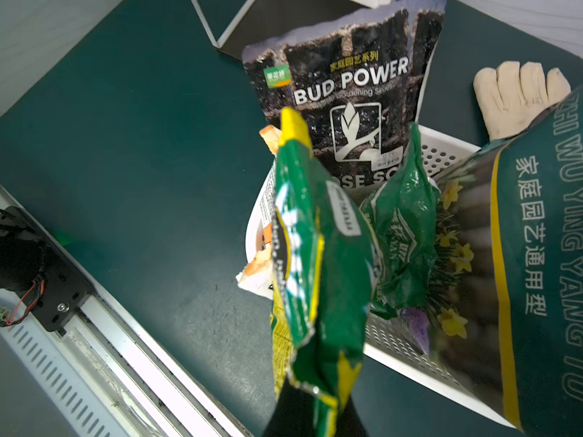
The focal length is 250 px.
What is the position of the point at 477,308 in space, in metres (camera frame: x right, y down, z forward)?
(0.127, 0.058, 0.160)

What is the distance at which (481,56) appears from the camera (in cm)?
40.7

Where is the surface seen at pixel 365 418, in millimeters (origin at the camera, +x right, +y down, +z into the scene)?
(91, 228, 298)

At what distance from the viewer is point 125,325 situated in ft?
1.191

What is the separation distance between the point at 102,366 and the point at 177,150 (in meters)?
0.306

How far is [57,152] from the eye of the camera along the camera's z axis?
45.1cm

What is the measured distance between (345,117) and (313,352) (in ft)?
0.751

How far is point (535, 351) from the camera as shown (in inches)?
4.91

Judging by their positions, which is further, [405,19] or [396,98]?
[396,98]

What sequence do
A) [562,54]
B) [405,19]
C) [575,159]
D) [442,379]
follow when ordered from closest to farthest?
[575,159] → [405,19] → [442,379] → [562,54]

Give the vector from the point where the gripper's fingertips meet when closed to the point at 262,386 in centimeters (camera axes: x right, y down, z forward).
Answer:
(-4.4, 15.2, 22.5)

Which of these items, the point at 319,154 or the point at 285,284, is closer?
the point at 285,284

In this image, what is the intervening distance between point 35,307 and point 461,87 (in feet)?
2.380

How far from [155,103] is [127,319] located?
33.6cm

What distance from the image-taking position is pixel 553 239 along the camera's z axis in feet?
0.416

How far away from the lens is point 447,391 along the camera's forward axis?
0.218 m

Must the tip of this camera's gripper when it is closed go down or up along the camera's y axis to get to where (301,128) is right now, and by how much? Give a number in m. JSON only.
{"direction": "up", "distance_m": 0.078}

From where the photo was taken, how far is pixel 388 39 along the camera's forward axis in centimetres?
19.8

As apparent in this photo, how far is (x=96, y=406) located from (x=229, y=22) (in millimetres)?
616

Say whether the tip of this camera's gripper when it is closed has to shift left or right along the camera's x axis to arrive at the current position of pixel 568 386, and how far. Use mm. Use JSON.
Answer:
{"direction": "right", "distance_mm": 127}

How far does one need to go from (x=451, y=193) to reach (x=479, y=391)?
0.136 meters

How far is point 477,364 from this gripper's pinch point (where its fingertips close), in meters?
0.133

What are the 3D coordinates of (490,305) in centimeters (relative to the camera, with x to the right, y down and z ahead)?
(13.0, 5.3, 15.2)

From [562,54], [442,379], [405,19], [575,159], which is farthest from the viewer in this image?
[562,54]

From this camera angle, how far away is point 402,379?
30.3cm

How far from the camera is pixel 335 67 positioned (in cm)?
20.9

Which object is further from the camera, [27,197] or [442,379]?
[27,197]
